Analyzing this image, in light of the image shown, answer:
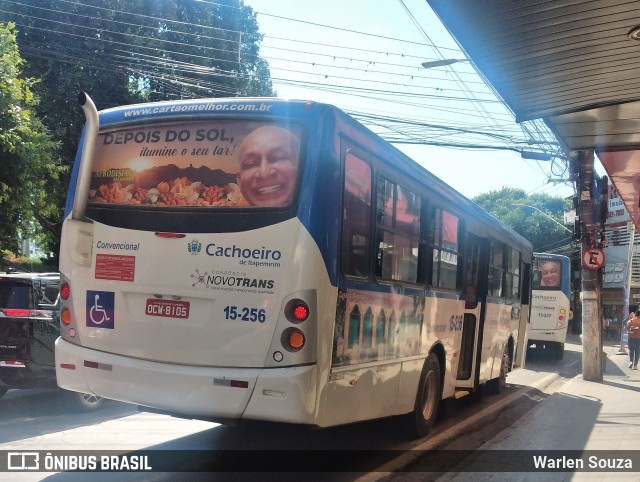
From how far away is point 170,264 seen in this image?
15.8ft

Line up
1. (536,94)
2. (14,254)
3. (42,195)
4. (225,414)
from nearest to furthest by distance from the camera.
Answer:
(225,414), (536,94), (42,195), (14,254)

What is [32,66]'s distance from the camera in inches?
700

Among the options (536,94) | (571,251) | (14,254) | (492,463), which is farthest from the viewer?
(571,251)

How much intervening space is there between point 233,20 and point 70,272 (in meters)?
17.6

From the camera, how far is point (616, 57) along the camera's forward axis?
21.8 ft

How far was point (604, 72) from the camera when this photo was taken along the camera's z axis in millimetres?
7059

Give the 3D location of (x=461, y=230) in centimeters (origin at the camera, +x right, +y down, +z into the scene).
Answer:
(187, -14, 812)

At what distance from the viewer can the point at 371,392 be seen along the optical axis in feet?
17.4

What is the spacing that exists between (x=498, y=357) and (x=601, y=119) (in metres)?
4.23

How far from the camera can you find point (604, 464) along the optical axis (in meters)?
6.09

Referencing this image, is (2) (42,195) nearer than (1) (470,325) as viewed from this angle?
No

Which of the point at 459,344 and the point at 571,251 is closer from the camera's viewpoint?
the point at 459,344

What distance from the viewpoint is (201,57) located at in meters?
18.3

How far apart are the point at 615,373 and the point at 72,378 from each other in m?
14.5

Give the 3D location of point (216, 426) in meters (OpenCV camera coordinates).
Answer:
(-1.17, 2.09, 6.95)

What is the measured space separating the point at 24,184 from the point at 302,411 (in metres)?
8.12

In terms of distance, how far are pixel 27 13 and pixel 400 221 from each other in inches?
639

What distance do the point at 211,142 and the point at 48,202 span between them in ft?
38.9

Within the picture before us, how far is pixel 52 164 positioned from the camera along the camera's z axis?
1197 cm

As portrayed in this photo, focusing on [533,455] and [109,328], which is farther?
[533,455]

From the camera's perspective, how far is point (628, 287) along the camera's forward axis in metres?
26.7

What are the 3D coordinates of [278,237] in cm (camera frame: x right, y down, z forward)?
(-31, -3, 454)
